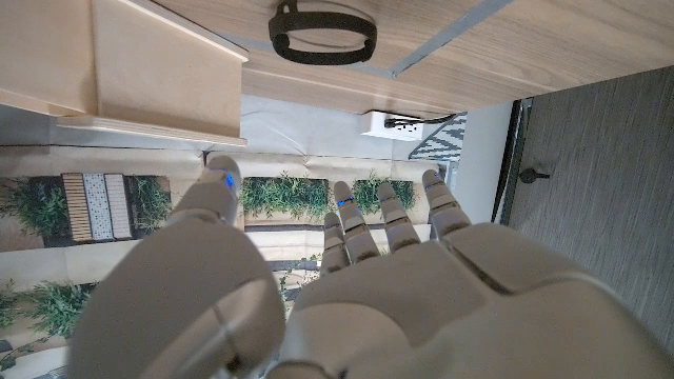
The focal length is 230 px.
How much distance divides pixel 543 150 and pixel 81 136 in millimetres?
2009

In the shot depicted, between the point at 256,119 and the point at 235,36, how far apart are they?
286 mm

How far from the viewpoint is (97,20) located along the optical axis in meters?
0.20

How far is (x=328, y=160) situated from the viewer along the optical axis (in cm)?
61.1

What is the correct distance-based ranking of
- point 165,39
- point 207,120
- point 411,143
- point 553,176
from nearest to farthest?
1. point 165,39
2. point 207,120
3. point 411,143
4. point 553,176

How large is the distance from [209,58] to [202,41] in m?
0.01

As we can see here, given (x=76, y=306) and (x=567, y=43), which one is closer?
(x=567, y=43)

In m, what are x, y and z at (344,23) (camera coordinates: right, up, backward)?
(0.009, 0.133, -0.195)

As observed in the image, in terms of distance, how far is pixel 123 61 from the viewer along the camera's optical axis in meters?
0.21

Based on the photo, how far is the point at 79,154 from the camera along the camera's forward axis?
1.488ft

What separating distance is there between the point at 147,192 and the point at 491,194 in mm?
1937

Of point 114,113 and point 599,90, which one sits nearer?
point 114,113

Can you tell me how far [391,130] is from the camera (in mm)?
568

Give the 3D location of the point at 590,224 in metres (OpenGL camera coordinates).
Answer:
(1.336, -0.131, -1.222)

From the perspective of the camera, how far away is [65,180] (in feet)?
1.48

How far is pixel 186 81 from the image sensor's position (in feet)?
0.84

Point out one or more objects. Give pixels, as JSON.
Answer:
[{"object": "elastic band", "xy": [322, 31]}]

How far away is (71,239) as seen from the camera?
18.40 inches
